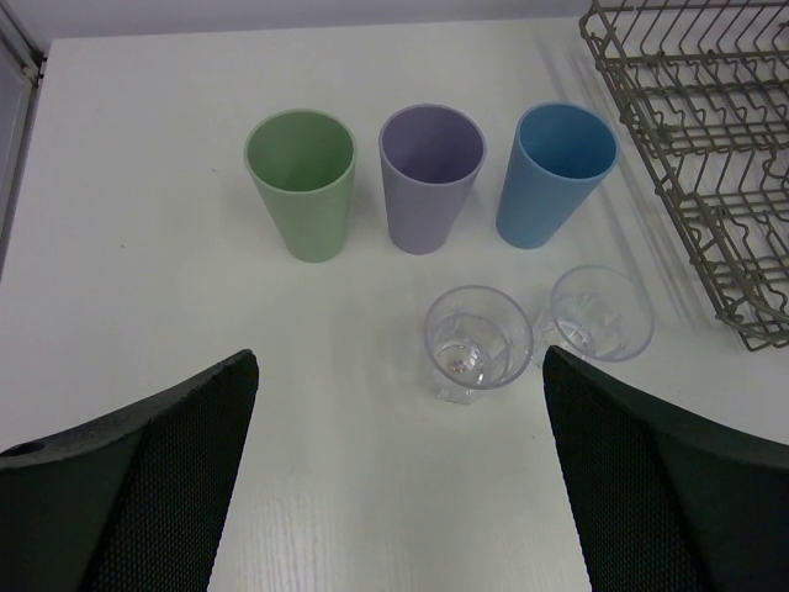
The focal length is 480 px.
Q: what's the x/y/z offset of the lavender tumbler from the fingertips in mm? camera axes: x right, y down, z forward
A: (29, -157, 288)
